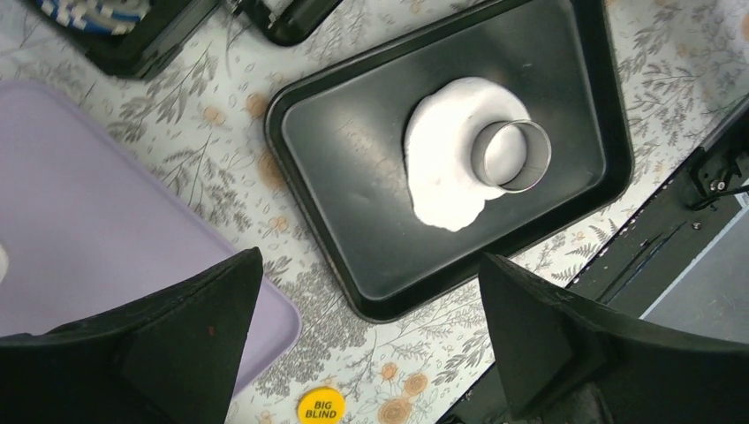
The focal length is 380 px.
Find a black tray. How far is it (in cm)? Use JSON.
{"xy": [532, 44], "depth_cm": 37.2}
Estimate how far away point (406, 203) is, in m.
0.38
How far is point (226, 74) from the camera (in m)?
0.31
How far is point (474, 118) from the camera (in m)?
0.36
